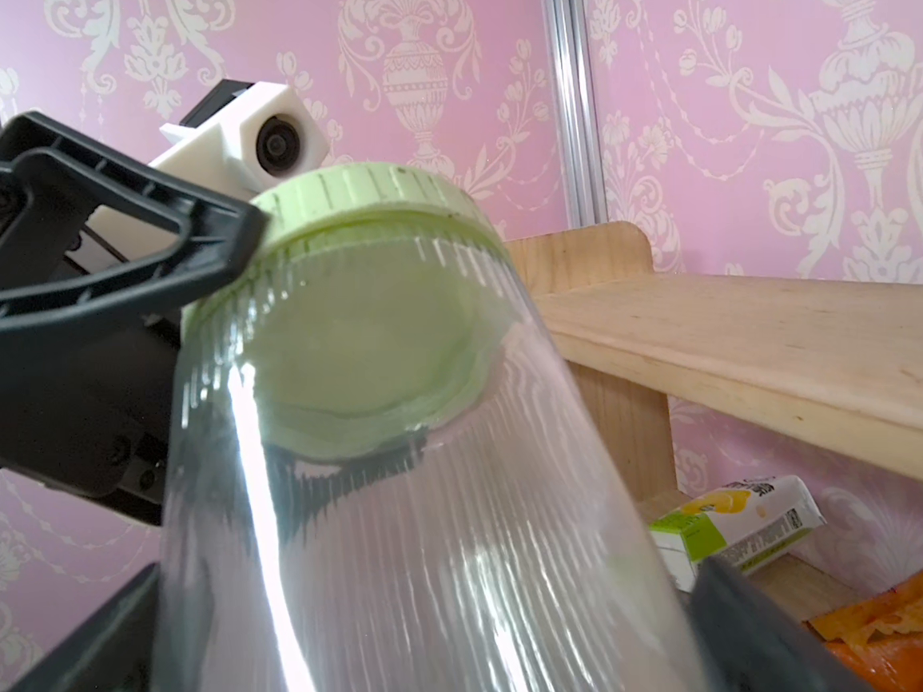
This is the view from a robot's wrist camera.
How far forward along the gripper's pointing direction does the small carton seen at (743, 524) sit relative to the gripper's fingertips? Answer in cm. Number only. 23.2
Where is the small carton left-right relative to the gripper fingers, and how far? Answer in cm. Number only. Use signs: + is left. -24.0
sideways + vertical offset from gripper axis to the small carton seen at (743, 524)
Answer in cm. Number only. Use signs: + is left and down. [-24.0, 25.0]
